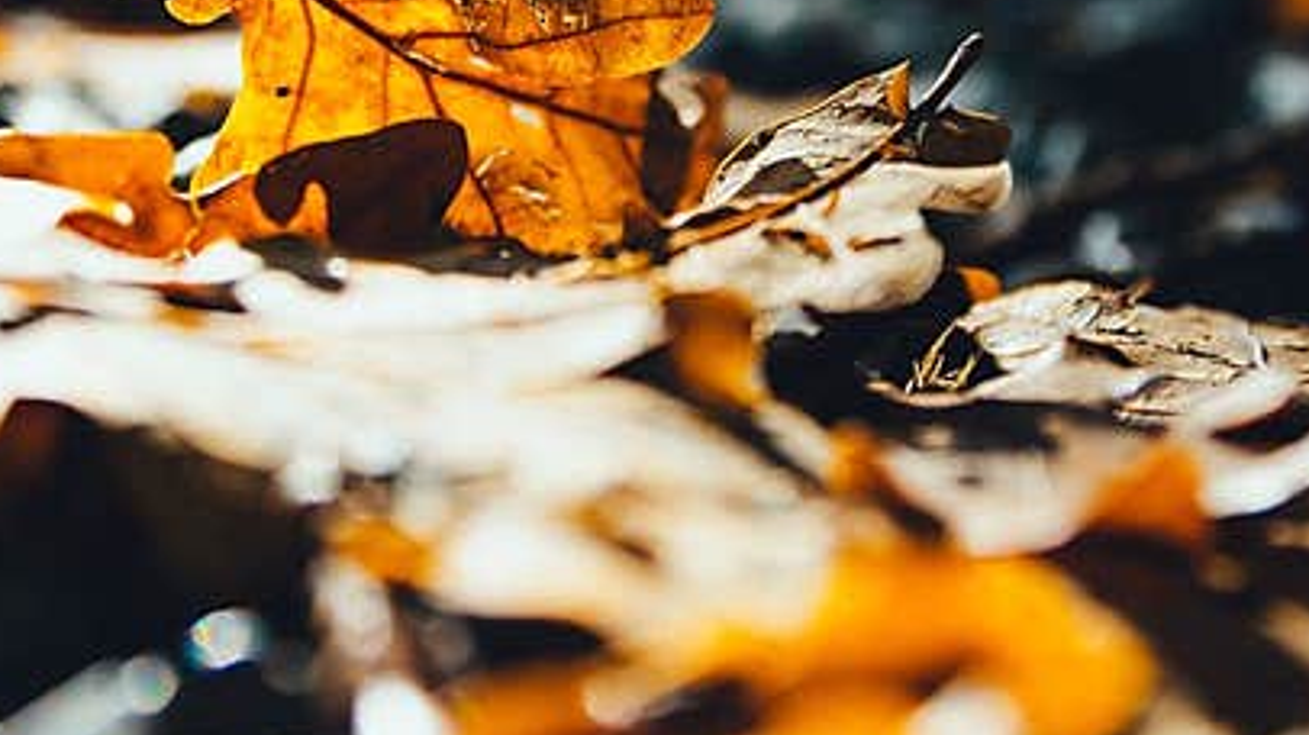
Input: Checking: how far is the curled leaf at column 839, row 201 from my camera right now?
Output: 36.6 cm
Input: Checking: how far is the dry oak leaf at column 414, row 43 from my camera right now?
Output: 37.5 cm
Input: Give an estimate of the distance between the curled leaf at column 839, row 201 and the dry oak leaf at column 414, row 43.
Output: 4.3 cm
